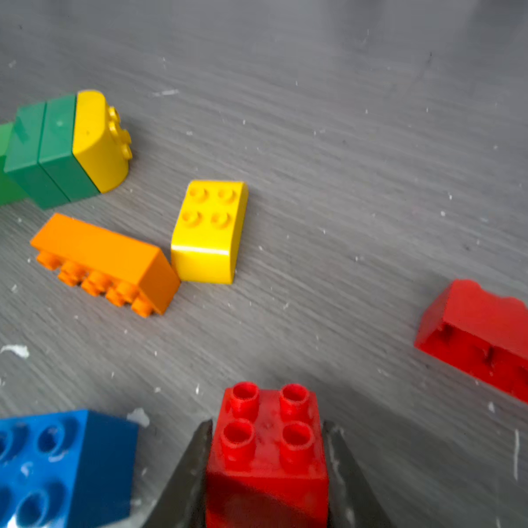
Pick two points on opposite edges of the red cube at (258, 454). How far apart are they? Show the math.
Physical size ≈ 2.8 cm
Endpoints: (210, 454), (324, 454)
Apparent size = 324 - 210 = 114 px
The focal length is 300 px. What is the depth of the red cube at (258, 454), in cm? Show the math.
Distance = focal length × physical size / apparent size = 300 × 2.8 / 114 = 7.4 cm
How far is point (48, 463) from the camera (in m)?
0.092
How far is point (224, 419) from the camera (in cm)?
8.2
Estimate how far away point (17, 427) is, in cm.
9.6
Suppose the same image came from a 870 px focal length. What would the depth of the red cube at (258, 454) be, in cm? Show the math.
Distance = focal length × physical size / apparent size = 870 × 2.8 / 114 = 21.4 cm
